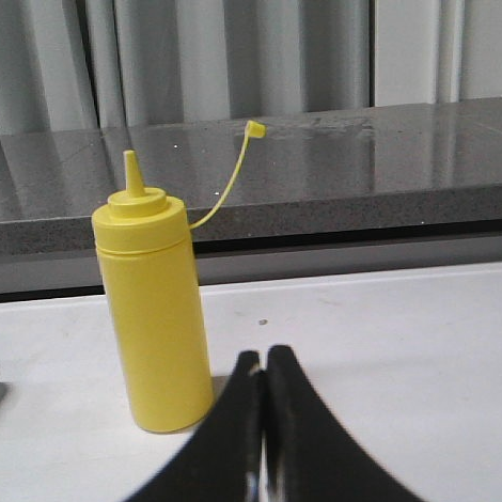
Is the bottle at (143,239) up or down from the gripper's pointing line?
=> down
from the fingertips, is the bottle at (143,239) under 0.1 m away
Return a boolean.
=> false
